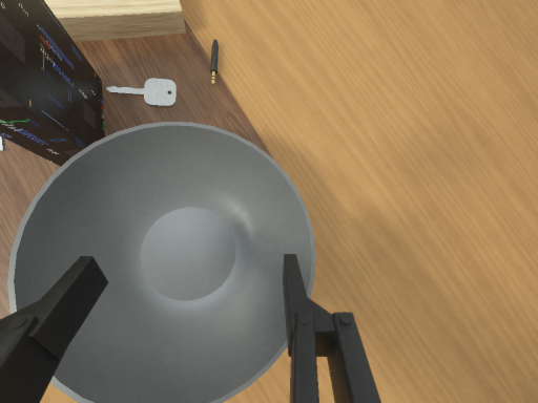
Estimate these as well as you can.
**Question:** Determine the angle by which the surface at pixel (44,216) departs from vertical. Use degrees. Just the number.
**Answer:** 21

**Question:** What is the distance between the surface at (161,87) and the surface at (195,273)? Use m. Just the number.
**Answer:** 0.176

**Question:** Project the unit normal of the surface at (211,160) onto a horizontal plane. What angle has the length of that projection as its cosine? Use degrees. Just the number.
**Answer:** 39

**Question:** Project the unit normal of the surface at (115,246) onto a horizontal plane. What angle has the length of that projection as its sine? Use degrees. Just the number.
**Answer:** 34

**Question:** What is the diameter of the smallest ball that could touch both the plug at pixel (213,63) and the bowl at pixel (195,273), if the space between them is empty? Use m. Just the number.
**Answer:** 0.084

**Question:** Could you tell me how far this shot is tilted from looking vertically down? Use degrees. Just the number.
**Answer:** 15

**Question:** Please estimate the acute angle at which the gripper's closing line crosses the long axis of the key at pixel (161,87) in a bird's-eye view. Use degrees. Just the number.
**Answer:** 2

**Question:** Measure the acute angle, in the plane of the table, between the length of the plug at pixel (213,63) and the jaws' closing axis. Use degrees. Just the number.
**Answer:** 89

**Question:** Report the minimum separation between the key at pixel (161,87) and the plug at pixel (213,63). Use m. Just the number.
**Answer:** 0.034

